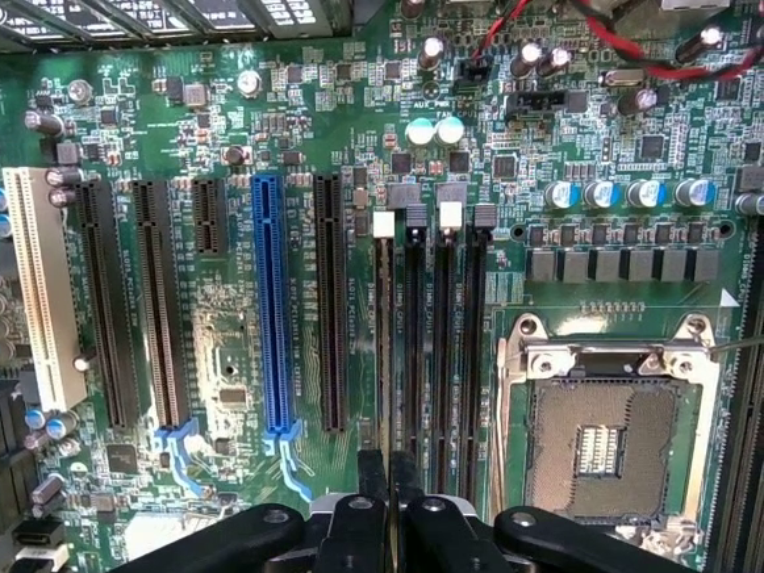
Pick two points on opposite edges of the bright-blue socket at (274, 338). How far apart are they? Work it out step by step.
Physical size ≈ 9.1 cm
Edges: (265, 173), (280, 437)
Size in the image = √((280 − 265)² + (437 − 173)²) = 264 px
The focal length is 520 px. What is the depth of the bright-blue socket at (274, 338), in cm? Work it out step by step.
Distance = focal length × physical size / size in the image = 520 × 9.1 / 264 = 17.9 cm
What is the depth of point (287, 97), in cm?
16.7
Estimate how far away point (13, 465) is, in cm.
19.5
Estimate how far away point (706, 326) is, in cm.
17.2
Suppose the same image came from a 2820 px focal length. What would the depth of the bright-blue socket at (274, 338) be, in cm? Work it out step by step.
Distance = focal length × physical size / size in the image = 2820 × 9.1 / 264 = 97.2 cm
